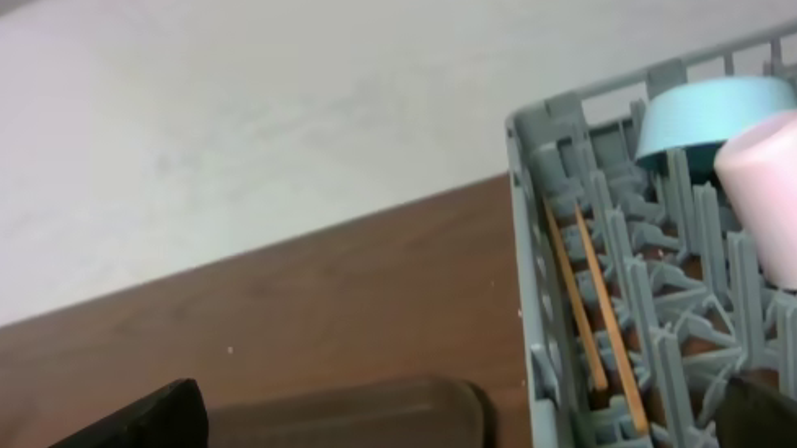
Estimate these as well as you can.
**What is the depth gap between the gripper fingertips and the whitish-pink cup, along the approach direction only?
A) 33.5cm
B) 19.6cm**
B

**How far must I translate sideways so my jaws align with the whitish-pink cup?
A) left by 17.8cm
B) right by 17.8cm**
B

